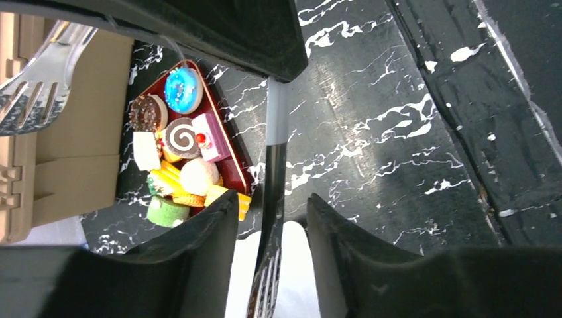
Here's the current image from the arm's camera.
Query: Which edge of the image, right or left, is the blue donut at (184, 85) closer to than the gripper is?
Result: left
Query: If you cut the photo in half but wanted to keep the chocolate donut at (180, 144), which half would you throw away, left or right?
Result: right
